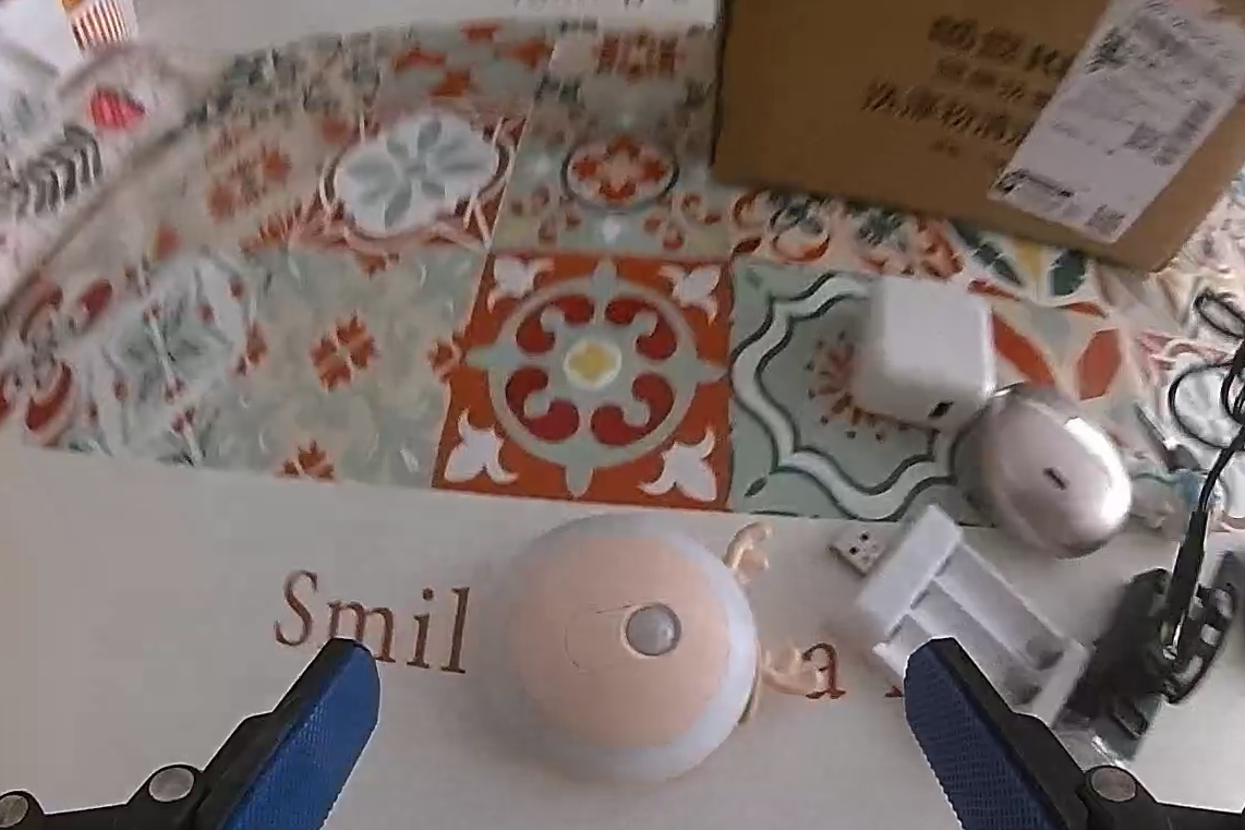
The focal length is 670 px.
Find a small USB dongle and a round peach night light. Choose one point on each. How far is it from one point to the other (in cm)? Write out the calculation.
Small USB dongle: pixel (858, 552), depth ≈ 19.5 cm
Round peach night light: pixel (630, 661), depth ≈ 15.0 cm
Offset in the image plane ≈ 7.1 cm
Depth offset = 19.5 − 15.0 = 4.5 cm
Total distance = √(offset in the image plane² + depth offset²) = √(7.1² + 4.5²) = 8.4 cm
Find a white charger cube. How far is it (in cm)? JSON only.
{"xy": [926, 357], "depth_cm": 19.4}
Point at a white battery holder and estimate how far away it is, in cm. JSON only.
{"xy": [958, 608], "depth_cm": 18.7}
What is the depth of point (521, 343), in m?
0.227
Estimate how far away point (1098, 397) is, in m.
0.224
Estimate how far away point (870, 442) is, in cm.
21.3
